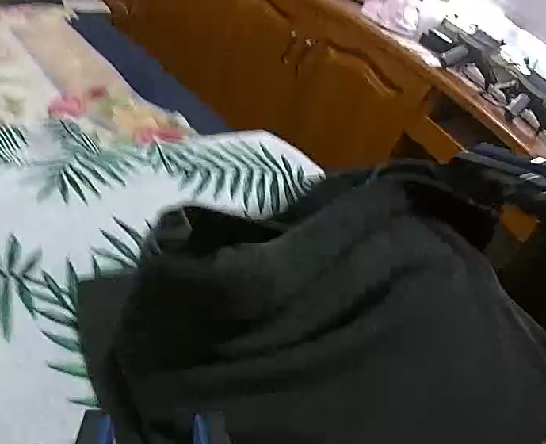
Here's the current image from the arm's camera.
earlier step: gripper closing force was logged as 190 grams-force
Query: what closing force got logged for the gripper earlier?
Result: 190 grams-force
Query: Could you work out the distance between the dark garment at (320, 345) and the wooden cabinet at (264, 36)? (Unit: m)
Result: 1.390
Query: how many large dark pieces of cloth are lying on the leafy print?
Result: there is one large dark piece of cloth.
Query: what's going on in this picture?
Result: a dark piece of fabric is bunched up over a white leaf-print cloth, with brown wooden furniture and some clutter behind it.
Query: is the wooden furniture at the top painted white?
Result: no, it's brown wood
